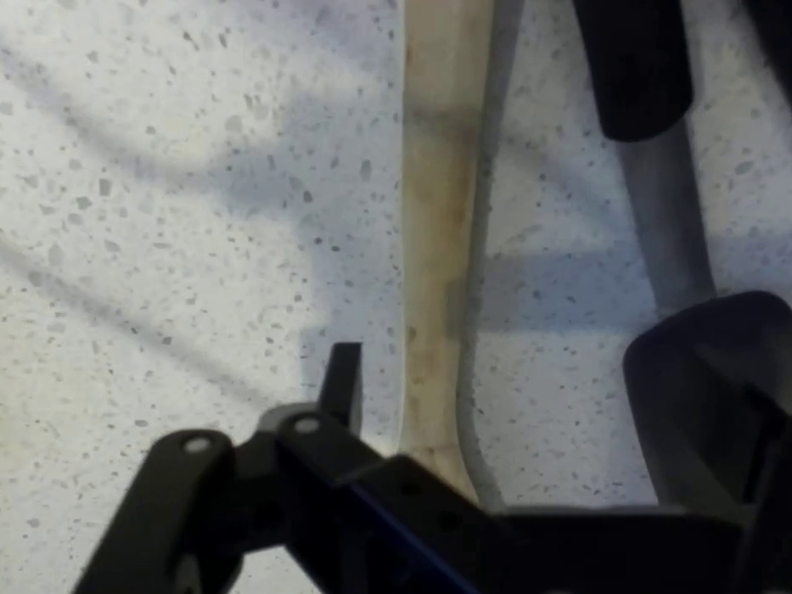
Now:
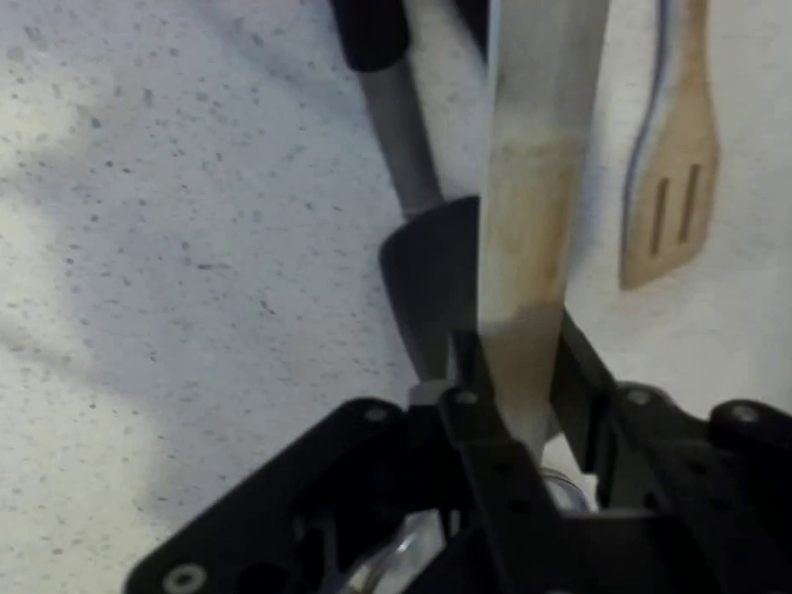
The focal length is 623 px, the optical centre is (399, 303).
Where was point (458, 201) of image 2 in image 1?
[734, 295]
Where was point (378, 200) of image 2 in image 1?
[624, 292]
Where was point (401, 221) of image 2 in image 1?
[653, 317]
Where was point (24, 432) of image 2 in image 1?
hidden
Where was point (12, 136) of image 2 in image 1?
[227, 212]
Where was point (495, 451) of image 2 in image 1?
on the gripper
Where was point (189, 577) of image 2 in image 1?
on the gripper
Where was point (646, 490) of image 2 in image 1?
on the gripper
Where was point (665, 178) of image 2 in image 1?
out of view
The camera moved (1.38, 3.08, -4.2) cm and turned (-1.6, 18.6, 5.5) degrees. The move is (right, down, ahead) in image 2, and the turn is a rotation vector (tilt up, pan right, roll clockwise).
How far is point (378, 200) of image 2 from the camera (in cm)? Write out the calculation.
Same point in image 1: (624, 292)
Lens distortion: small
With the camera's turn undone = (624, 292) rotated by (1.6, -18.6, -5.5) degrees = (410, 265)
Parallax in y = 265 - 200 = 65 px
Pixels from centre = 265 - 303 = -38 px
Depth = (focal length × move down - pixels from centre × move ahead) / parallax = (623 × 3.08 - (-38) × (-4.2)) / 65 = (1918.84 - 159.6) / 65 = 1759.24 / 65 = 27.1 cm
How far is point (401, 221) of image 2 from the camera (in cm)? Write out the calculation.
Same point in image 1: (653, 317)
Lens distortion: small
With the camera's turn undone = (653, 317) rotated by (1.6, -18.6, -5.5) degrees = (438, 286)
Parallax in y = 286 - 221 = 65 px
Pixels from centre = 286 - 303 = -17 px
Depth = (focal length × move down - pixels from centre × move ahead) / parallax = (623 × 3.08 - (-17) × (-4.2)) / 65 = (1918.84 - 71.4) / 65 = 1847.44 / 65 = 28.4 cm
